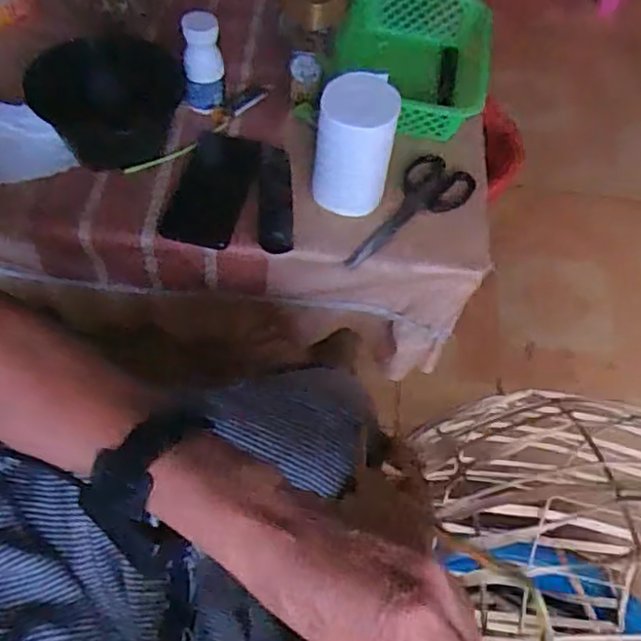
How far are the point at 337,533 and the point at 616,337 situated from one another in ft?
3.365

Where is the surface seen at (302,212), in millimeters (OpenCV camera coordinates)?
(-21, -124, 748)

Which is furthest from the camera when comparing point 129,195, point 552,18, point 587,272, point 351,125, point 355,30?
point 552,18

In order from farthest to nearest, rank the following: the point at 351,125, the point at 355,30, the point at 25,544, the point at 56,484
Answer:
the point at 355,30 → the point at 351,125 → the point at 56,484 → the point at 25,544

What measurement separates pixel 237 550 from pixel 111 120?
62.7 cm

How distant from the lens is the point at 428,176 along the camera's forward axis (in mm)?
767

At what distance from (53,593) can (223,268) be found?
369 mm

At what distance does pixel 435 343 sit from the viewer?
2.534 feet

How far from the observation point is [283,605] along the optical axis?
34.0cm

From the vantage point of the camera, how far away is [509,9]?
162.8cm

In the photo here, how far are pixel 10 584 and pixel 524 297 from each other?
103.9cm

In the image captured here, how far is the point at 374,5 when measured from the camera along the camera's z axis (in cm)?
90.1

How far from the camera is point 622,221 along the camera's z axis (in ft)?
4.317

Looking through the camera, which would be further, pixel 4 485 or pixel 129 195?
pixel 129 195

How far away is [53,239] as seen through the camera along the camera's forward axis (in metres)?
0.705

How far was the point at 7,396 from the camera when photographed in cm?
38.0

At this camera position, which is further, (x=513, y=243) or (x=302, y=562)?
(x=513, y=243)

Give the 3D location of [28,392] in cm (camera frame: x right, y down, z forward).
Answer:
(-17.0, 4.2, 38.0)

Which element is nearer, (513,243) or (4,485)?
(4,485)

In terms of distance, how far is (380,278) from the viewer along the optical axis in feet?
2.348

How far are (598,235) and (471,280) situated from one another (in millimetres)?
727

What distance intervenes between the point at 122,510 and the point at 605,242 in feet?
3.830

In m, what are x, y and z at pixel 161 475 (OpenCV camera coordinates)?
(-0.087, 0.085, 0.355)
